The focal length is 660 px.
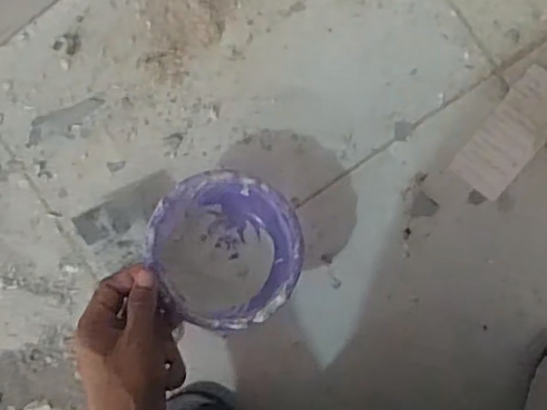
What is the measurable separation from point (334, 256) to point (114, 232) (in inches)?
7.77

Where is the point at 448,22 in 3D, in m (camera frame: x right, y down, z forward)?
(0.151, -0.157, 0.574)

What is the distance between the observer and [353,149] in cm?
58.6

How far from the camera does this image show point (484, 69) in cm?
57.3

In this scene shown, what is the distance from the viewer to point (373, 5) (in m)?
0.58

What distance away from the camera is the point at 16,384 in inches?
25.07

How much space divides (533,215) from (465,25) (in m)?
0.17

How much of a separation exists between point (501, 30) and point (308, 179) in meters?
0.21

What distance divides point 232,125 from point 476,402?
323 mm

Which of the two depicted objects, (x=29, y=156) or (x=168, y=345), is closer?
(x=168, y=345)

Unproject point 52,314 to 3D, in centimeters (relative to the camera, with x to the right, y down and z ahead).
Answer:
(-21.0, 10.4, 62.6)

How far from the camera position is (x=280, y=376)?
596 mm

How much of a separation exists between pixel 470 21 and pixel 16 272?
1.554 ft

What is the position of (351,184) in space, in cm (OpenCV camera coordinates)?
(6.9, -1.8, 58.8)

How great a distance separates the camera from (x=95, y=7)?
1.989 feet

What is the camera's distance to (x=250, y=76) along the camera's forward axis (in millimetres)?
594

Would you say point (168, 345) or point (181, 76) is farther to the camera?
point (181, 76)

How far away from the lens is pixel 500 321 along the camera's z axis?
57.9cm

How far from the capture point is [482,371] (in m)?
0.58

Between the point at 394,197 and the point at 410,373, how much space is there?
15.5 centimetres

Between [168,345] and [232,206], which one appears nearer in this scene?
[168,345]
